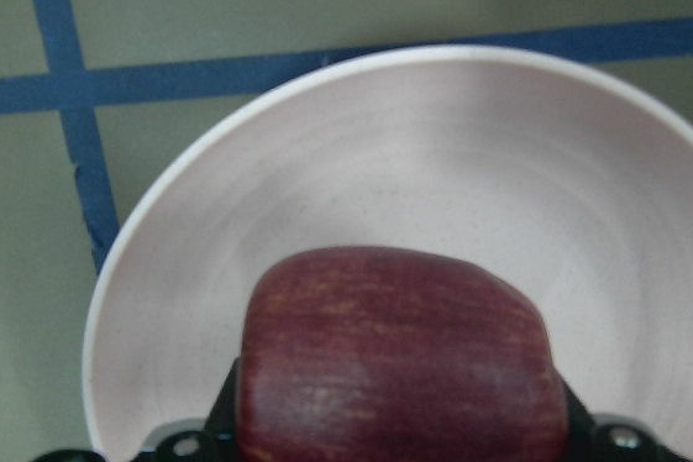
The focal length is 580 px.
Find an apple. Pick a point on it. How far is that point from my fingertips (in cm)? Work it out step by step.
Where the fingertips would meet: at (388, 384), depth ≈ 15.9 cm
Apple: at (402, 413), depth ≈ 10.6 cm
Ahead = object depth − fingertip depth = 10.6 − 15.9 = -5.3 cm
Right of the fingertips ≈ -0.1 cm
Down from the fingertips ≈ -0.8 cm
Straight-line distance = √(ahead² + right² + down²) = √((-5.3)² + (-0.1)² + (-0.8)²) = 5.4 cm
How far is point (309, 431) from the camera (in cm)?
10.4
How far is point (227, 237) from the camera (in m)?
0.164
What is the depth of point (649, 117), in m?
0.137
